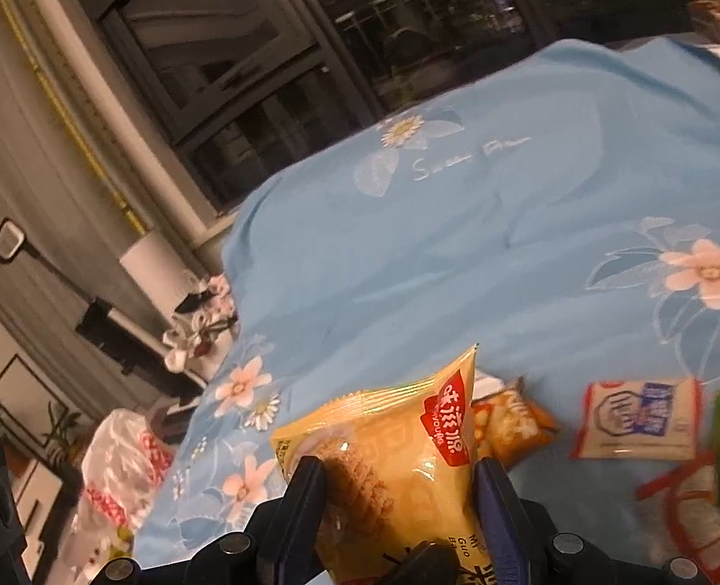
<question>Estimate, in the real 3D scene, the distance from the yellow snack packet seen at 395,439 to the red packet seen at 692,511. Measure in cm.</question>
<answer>about 17.5 cm</answer>
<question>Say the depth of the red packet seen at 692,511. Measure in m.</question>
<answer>about 0.132 m</answer>
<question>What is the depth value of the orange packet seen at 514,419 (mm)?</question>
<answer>about 242 mm</answer>
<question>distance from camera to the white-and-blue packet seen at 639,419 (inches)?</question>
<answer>about 8.4 in</answer>
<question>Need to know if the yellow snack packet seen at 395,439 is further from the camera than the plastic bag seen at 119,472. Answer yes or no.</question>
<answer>no</answer>
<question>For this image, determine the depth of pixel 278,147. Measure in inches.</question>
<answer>about 50.9 in</answer>
